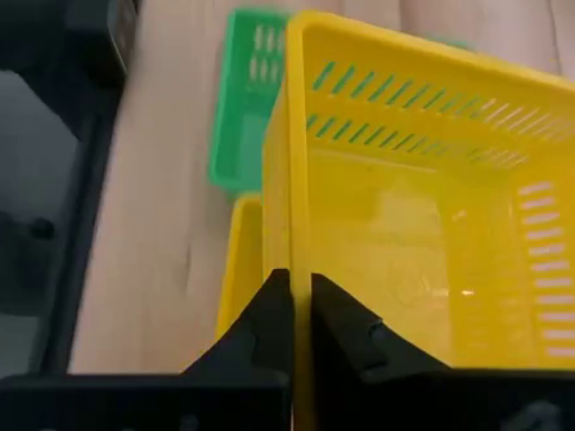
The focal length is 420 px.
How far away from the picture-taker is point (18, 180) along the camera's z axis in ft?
2.88

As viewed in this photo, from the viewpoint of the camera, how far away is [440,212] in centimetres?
18.8

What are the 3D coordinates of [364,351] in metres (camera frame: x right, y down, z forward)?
(0.012, 0.021, 0.066)

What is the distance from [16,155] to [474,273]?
100.6 cm

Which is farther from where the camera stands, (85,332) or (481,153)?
(85,332)

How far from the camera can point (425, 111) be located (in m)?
0.16

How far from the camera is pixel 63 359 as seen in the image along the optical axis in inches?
8.40

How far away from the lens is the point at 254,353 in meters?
0.06

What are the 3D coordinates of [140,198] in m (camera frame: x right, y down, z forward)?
(-0.089, -0.010, 0.247)

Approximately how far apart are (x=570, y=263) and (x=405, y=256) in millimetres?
68

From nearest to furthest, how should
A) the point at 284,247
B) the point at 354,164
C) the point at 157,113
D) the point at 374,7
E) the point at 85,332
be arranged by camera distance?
the point at 284,247 < the point at 354,164 < the point at 85,332 < the point at 157,113 < the point at 374,7

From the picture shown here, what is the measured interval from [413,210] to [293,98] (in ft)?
0.32

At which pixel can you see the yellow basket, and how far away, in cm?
[454,224], 18.9 cm

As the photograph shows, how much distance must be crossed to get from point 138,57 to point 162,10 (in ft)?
0.14

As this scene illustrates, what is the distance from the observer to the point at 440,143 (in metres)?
0.18

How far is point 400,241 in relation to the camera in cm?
17.9

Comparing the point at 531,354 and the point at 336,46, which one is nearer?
the point at 336,46

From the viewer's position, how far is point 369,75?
0.456ft
